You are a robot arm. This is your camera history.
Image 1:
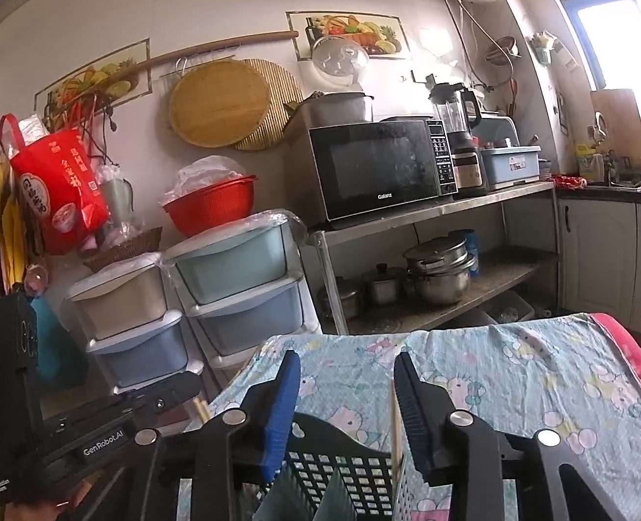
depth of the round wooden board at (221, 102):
0.951 metres
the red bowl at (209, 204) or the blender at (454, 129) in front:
the red bowl
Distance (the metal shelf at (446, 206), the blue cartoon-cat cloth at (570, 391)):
0.690 metres
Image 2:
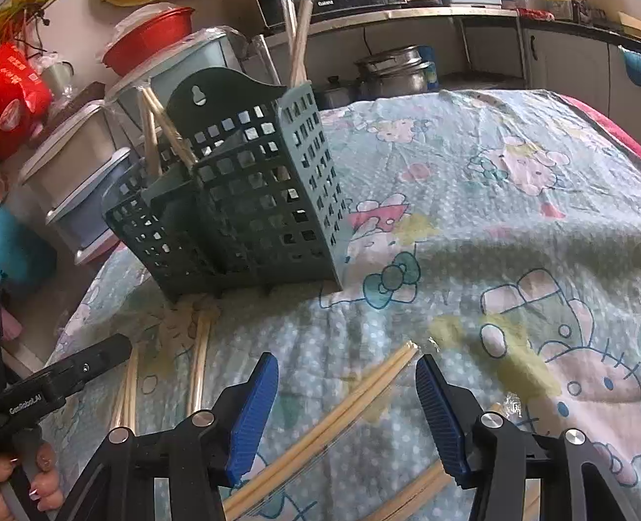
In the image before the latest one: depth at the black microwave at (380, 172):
0.825 metres
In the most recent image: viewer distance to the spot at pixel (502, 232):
0.167 metres
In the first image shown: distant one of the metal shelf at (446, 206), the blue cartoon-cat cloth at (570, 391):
the metal shelf
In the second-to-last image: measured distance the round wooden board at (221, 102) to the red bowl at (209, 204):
0.486 metres
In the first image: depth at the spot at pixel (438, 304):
0.966 metres
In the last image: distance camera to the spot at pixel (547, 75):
0.870 metres
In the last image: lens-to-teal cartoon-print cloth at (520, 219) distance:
0.178 metres
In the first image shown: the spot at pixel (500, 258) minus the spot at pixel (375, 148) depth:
0.480 metres
